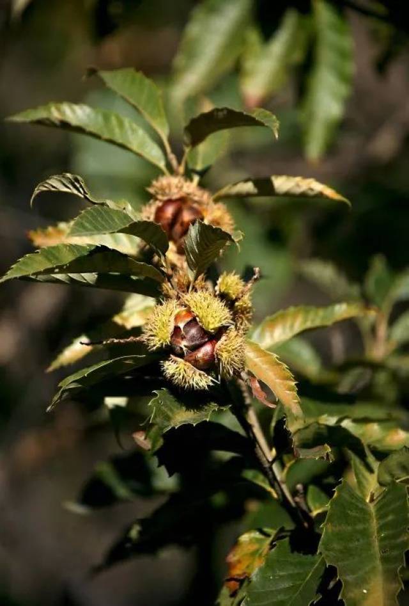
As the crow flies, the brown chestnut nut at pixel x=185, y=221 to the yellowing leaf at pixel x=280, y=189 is five centimetres.
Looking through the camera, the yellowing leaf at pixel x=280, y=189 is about sixty centimetres away.
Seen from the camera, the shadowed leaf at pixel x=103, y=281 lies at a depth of fifty-seven centimetres.
